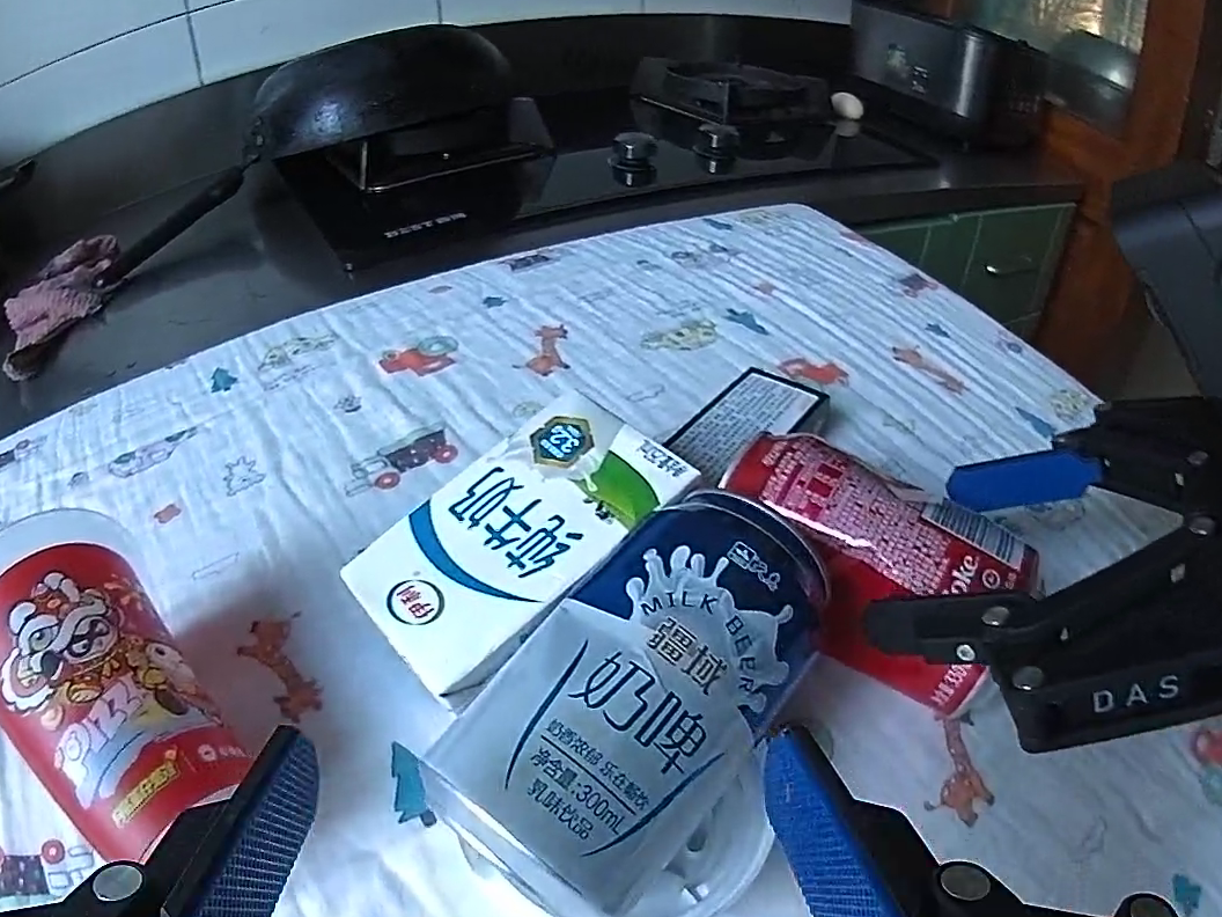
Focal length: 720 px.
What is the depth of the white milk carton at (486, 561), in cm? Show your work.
Real size: about 10.5 cm
Edges: (391, 643), (636, 433)
Size in the image = sqrt((636 - 391)^2 + (643 - 433)^2) = 323 px
Distance = focal length * real size / size in the image = 720 * 10.5 / 323 = 23.4 cm
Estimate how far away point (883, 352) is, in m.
0.379
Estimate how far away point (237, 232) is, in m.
0.582
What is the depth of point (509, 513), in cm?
23.1
